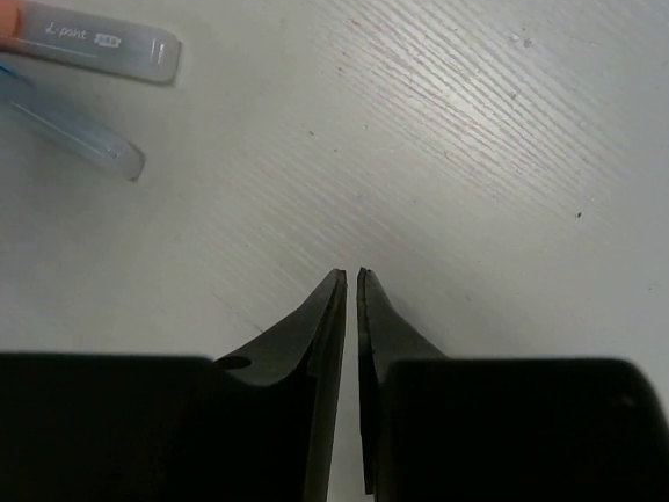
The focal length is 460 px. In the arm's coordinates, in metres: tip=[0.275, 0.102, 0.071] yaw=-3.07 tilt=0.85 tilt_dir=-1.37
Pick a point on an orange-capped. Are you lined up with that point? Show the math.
Orange-capped: pixel (99, 43)
Going straight down, the gripper lands at: (375, 261)
Offset right in the image ≈ -0.127 m
Offset up in the image ≈ 0.097 m
Image right, in the arm's axes = (cos(yaw), sin(yaw)) = (cos(-3.07), sin(-3.07)) = (-0.997, -0.072)
Image up, in the arm's axes = (-sin(yaw), cos(yaw)) = (0.072, -0.997)
Move = offset right × image right + offset up × image up = -0.127 × (-0.997, -0.072) + 0.097 × (0.072, -0.997) = (0.134, -0.088) m
Target = tip + move = (0.275, 0.102) + (0.134, -0.088) = (0.409, 0.014) m
Length of the move = √(0.134² + (-0.088)²) = 0.160 m
Lined up (within 0.02 m)? 0.160 ≥ 0.02, so no
